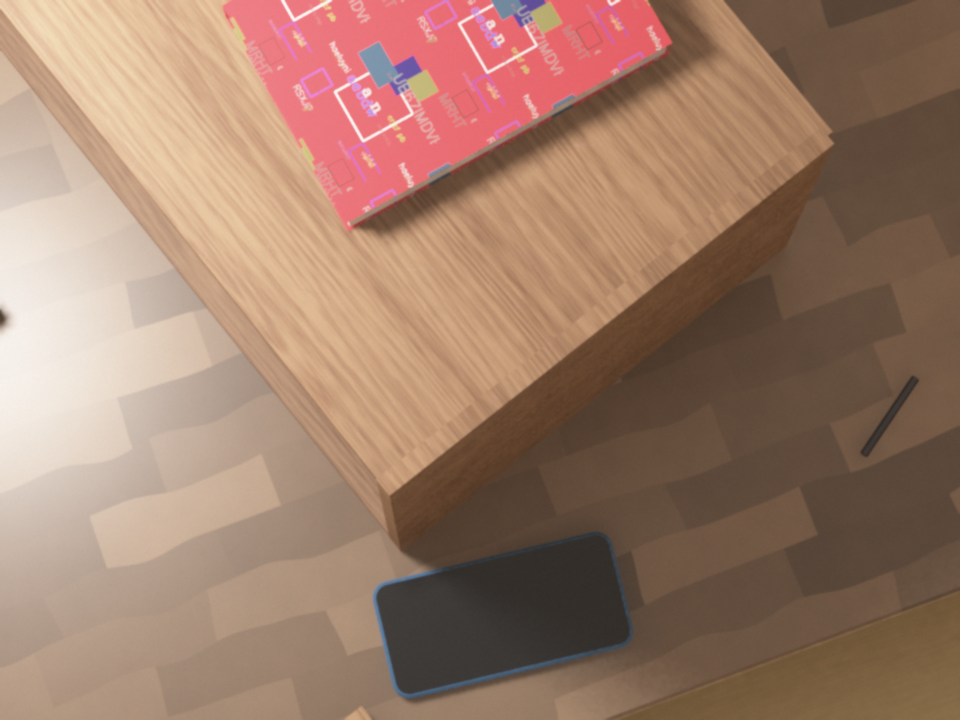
What is the depth value of the phone at (x=502, y=615), in m? 2.08 m
What distance is the spot at (x=788, y=237) from the camera at, in m? 2.09 m
Next, the distance between the spot at (x=333, y=447) and the spot at (x=109, y=87). Answer in m. 0.33 m
